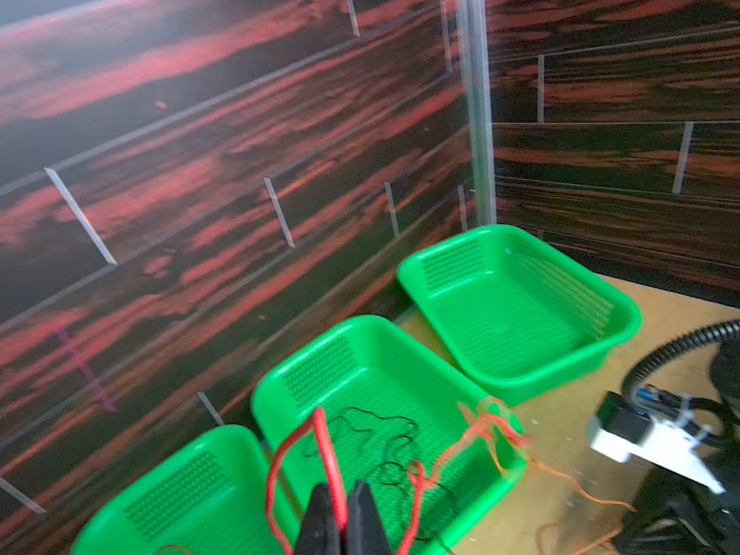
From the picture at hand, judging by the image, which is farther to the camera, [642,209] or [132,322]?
[642,209]

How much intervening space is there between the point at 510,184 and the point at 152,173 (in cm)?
73.6

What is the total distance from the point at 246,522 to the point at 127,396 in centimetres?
24.1

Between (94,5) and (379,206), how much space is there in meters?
0.482

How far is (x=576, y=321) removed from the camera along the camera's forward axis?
684 millimetres

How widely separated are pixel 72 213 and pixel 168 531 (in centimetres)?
44.8

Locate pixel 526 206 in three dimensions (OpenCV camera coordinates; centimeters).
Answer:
(34.9, -14.7, 89.3)

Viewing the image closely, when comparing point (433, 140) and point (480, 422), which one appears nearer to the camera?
point (480, 422)

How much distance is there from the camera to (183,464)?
54.1 cm

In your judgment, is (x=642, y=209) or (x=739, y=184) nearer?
(x=739, y=184)

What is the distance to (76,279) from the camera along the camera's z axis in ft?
1.354

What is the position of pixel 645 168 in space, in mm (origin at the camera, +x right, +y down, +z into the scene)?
(464, -173, 693)

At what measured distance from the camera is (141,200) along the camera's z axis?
43.9 centimetres

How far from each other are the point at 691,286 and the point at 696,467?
0.527m

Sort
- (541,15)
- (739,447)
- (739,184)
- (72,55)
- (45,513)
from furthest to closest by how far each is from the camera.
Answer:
1. (541,15)
2. (739,184)
3. (45,513)
4. (72,55)
5. (739,447)

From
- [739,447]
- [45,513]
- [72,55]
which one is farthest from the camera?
[45,513]

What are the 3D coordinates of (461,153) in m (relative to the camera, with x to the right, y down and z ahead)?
(0.198, -0.255, 0.866)

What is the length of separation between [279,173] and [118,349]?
313 mm

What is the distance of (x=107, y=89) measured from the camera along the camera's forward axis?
1.284 ft

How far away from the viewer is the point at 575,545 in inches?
17.61

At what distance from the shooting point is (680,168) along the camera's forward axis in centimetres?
65.9

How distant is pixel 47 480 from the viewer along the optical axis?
445mm

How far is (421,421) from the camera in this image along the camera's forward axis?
608 mm
